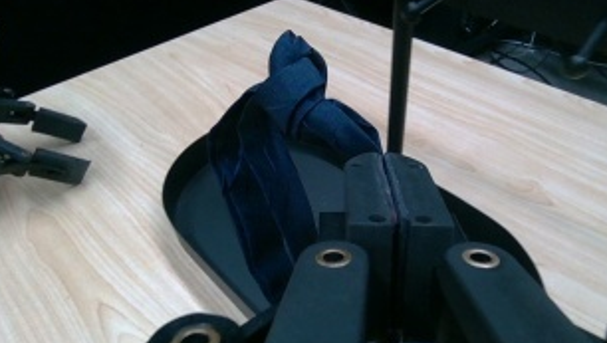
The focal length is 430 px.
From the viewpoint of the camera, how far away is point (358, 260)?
0.070 metres

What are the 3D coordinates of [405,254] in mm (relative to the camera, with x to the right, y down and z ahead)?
(19, 16, 80)

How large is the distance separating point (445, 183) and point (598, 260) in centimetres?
12.4

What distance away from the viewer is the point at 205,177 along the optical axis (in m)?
0.379

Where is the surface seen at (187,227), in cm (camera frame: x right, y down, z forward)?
(-8.7, 4.3, 33.9)

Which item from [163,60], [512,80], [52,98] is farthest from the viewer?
[163,60]

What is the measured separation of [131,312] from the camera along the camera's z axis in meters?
0.291

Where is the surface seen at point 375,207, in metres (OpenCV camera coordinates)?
(0.015, 0.007, 0.085)

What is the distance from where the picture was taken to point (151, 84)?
20.22 inches

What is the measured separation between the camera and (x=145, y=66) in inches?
21.55

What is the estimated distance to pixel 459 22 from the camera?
1605 mm

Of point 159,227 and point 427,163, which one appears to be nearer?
point 159,227

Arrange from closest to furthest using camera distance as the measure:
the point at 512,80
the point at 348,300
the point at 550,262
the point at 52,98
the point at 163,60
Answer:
1. the point at 348,300
2. the point at 550,262
3. the point at 512,80
4. the point at 52,98
5. the point at 163,60

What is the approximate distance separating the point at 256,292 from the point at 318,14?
0.462m

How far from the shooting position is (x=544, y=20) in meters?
0.176

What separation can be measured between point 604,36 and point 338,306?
0.514 ft

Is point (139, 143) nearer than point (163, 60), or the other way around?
point (139, 143)

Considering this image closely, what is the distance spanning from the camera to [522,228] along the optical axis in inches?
12.14

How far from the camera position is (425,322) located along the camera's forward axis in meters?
0.082

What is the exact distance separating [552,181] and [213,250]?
279 millimetres

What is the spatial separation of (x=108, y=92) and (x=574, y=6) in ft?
1.558

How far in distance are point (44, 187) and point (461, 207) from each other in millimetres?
348

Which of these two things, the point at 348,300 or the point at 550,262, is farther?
the point at 550,262
